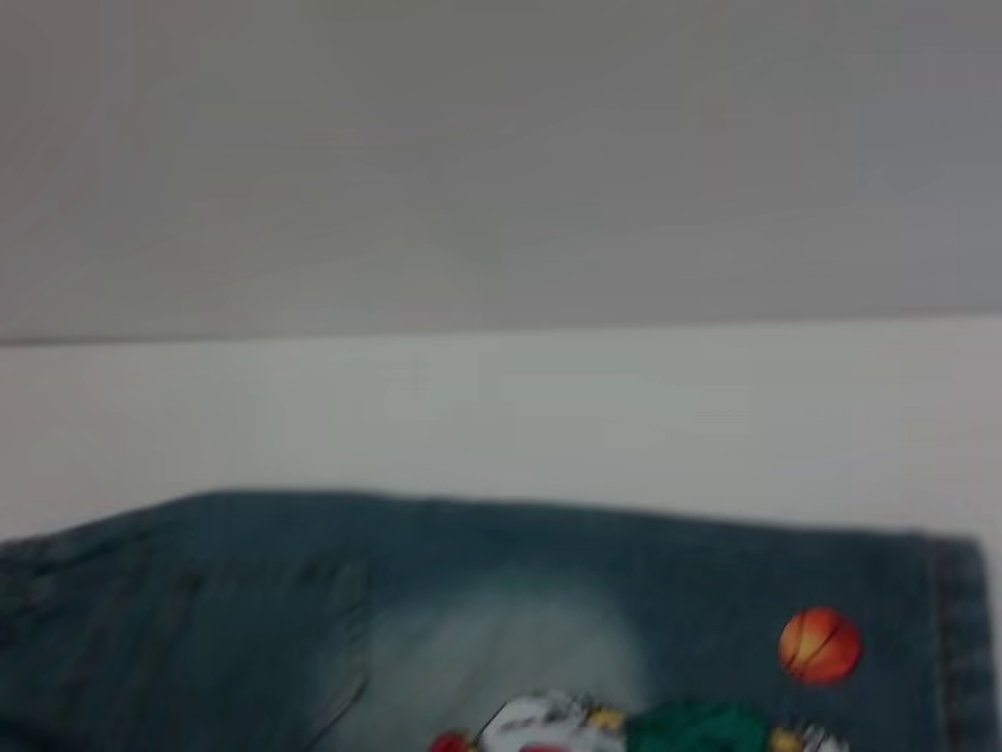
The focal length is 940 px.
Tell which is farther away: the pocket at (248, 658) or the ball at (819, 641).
In this photo, of the pocket at (248, 658) and the ball at (819, 641), the more distant one is the pocket.
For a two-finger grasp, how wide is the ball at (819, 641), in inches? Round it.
Measured across, the ball at (819, 641) comes to 1in.
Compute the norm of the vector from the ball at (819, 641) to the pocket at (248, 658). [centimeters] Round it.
Taking depth into account, the ball at (819, 641) and the pocket at (248, 658) are 24cm apart.
